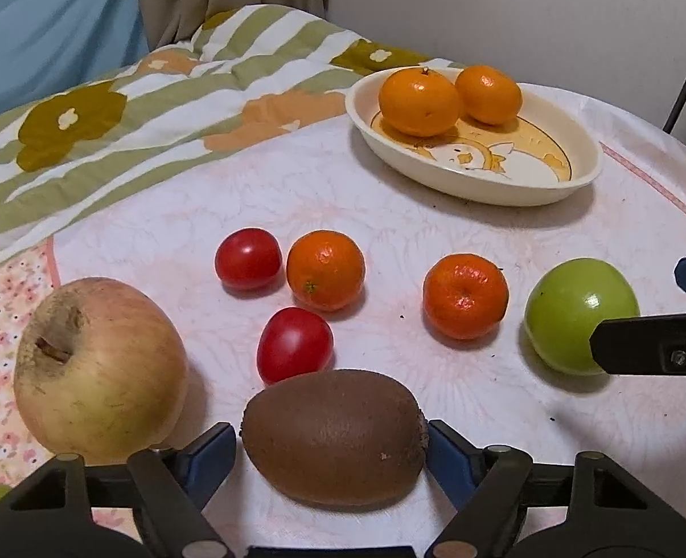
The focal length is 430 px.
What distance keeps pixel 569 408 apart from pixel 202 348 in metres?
0.174

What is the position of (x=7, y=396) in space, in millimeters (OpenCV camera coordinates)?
(-175, 55, 164)

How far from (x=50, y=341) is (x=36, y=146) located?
79.8 cm

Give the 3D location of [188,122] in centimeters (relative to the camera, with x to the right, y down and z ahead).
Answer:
(-26.9, -28.6, 68.8)

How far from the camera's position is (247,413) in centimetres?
14.0

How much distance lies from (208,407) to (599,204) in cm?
29.9

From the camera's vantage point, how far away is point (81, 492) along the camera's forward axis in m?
0.068

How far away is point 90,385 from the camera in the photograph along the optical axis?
0.113m

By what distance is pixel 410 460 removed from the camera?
130 millimetres

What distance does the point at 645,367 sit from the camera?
0.103 metres

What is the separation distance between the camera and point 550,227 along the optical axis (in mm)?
255

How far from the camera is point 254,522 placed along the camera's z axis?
0.136 m

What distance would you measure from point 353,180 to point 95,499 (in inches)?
9.39

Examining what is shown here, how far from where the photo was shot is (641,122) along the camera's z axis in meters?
0.333

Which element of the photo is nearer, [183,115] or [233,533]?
[233,533]

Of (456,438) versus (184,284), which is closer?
(456,438)

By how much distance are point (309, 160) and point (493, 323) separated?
178 millimetres

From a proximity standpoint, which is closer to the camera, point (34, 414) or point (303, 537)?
point (34, 414)

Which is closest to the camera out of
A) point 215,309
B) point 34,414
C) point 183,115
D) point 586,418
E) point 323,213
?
point 34,414

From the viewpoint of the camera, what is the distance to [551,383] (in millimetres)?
179

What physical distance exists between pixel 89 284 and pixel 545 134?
14.12 inches

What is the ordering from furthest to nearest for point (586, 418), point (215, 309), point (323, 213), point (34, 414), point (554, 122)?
1. point (554, 122)
2. point (323, 213)
3. point (215, 309)
4. point (586, 418)
5. point (34, 414)

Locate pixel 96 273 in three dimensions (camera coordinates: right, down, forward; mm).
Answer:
(-145, -7, 221)
